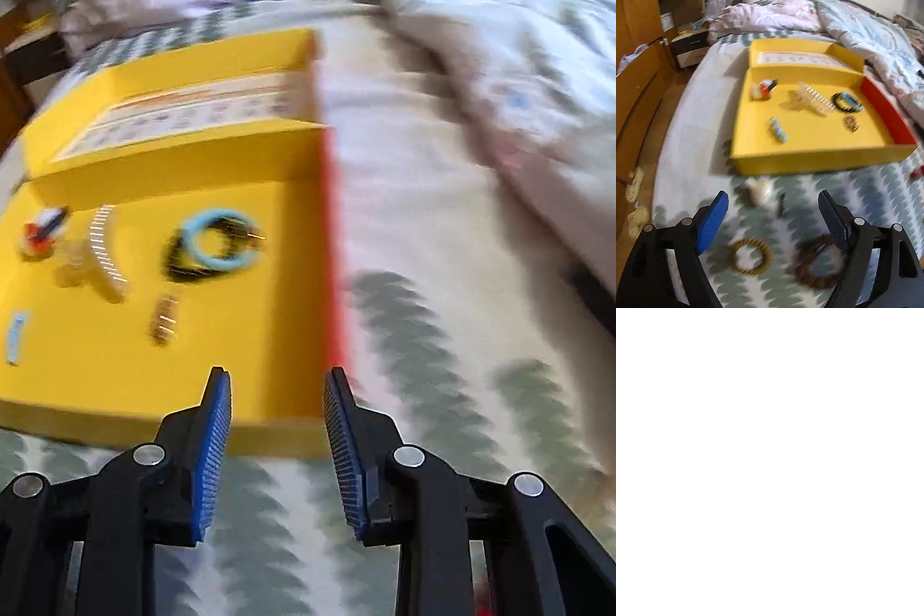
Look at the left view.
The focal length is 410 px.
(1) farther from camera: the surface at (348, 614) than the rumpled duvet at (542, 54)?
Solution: No.
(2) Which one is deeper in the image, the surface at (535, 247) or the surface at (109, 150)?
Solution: surface at (109, 150)
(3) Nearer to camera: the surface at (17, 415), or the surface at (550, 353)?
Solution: surface at (17, 415)
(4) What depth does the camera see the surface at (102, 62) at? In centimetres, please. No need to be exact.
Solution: 64
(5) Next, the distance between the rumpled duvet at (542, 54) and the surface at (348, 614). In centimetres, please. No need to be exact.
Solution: 51
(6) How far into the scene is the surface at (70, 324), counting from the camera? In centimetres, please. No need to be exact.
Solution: 29
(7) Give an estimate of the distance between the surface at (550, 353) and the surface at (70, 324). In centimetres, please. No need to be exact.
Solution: 36
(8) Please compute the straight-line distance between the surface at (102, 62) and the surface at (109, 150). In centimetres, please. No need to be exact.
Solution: 49
